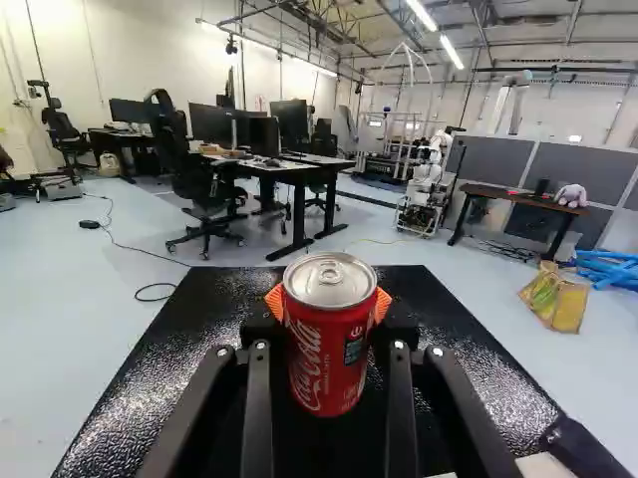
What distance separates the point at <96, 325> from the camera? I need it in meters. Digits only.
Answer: 1.263
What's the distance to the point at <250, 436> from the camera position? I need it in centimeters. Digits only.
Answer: 8.6
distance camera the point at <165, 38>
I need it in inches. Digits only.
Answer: 171.1
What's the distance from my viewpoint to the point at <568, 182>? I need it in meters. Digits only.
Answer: 2.520
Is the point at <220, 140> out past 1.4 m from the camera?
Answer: Yes
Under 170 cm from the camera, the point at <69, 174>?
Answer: No
